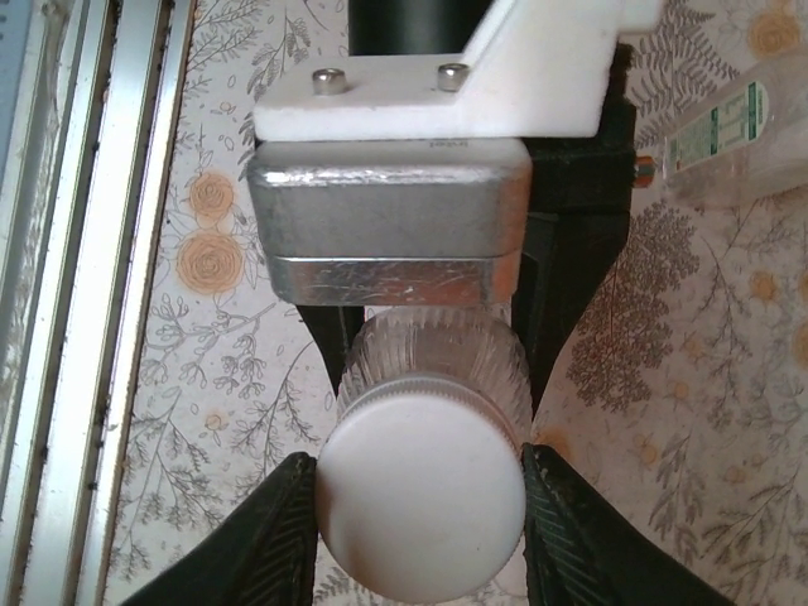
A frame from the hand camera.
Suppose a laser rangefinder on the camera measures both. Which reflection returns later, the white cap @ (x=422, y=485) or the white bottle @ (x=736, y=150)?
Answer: the white bottle
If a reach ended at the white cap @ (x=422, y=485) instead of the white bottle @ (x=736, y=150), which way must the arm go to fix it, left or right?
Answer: right
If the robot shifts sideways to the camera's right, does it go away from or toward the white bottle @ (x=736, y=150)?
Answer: toward
